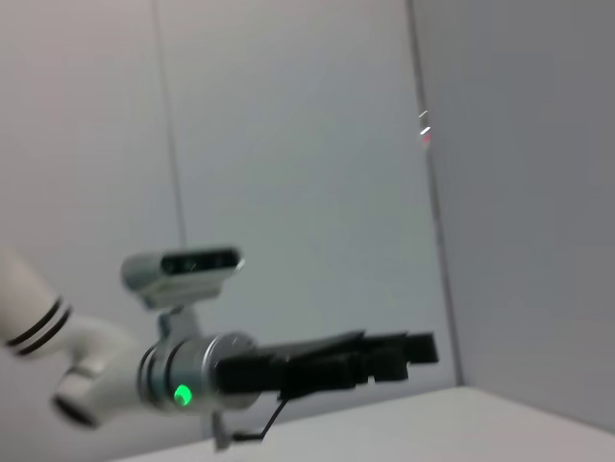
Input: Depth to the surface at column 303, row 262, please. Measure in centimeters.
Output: 93.3 centimeters
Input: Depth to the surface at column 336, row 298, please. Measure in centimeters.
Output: 94.9 centimeters
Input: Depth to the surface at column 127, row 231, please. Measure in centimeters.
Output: 84.6 centimeters
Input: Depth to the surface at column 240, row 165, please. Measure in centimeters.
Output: 90.4 centimeters
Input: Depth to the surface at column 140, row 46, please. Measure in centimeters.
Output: 86.2 centimeters
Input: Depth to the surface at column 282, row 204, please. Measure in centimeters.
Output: 92.5 centimeters
